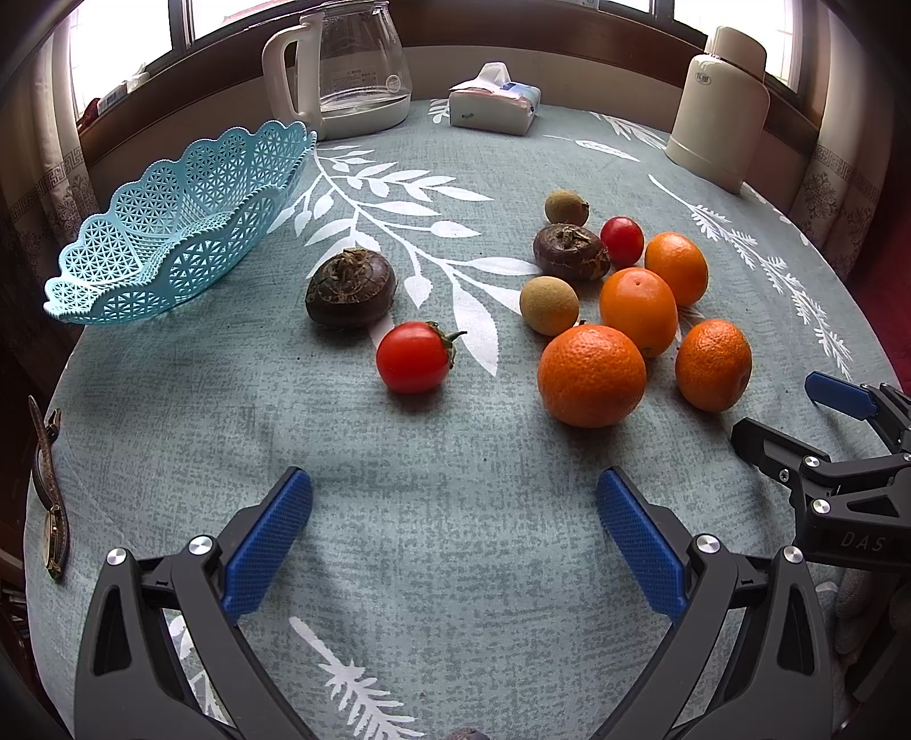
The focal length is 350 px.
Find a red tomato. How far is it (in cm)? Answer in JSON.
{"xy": [415, 356], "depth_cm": 12.1}
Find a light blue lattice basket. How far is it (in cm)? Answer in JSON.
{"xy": [175, 229], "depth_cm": 20.7}
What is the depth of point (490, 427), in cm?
12.4
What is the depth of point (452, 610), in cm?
8.7
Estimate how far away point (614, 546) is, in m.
0.10
